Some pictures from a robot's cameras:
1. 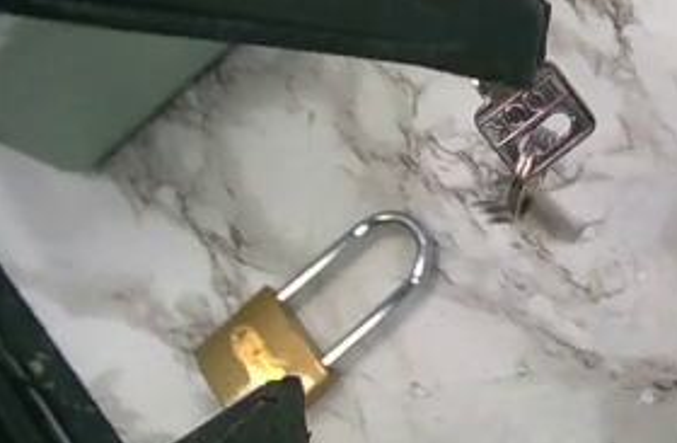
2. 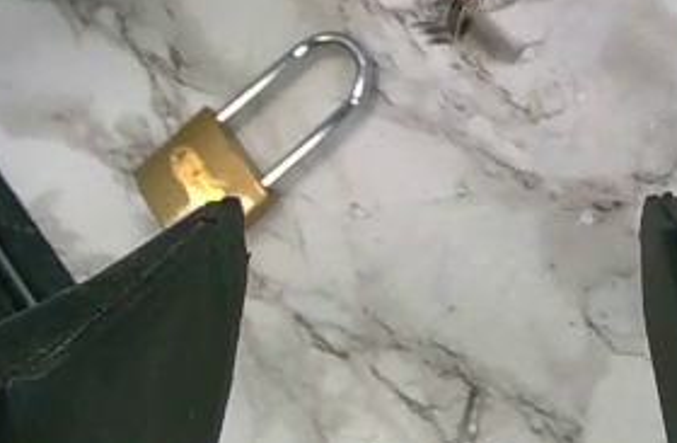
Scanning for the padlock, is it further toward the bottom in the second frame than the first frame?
No

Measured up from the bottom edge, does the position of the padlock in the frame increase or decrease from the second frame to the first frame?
Decrease

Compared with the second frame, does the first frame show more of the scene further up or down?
Up

